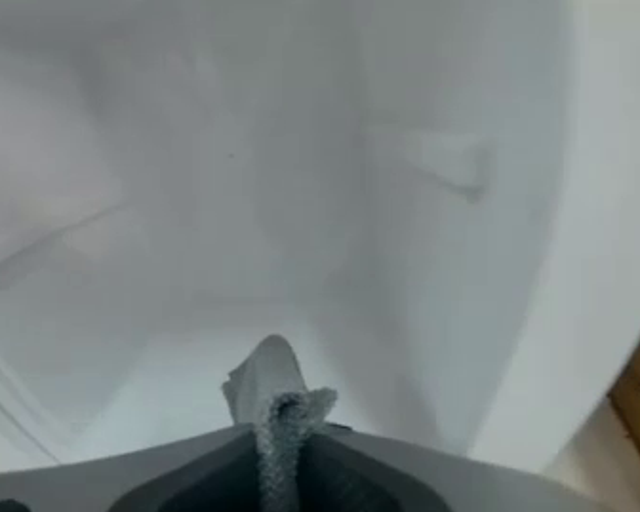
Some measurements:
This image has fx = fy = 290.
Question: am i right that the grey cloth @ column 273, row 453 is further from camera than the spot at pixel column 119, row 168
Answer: No.

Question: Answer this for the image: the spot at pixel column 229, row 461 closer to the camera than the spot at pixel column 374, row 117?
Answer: Yes.

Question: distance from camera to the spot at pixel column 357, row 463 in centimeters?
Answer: Estimated at 6.8 cm.

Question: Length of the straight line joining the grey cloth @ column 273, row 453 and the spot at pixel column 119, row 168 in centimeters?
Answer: That's roughly 22.3 cm.

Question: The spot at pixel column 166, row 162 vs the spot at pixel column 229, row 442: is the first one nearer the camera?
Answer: No.

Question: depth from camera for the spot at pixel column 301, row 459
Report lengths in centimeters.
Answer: 8.5 cm, roughly.

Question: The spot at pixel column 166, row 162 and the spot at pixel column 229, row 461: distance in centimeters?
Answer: They're about 19.9 cm apart.

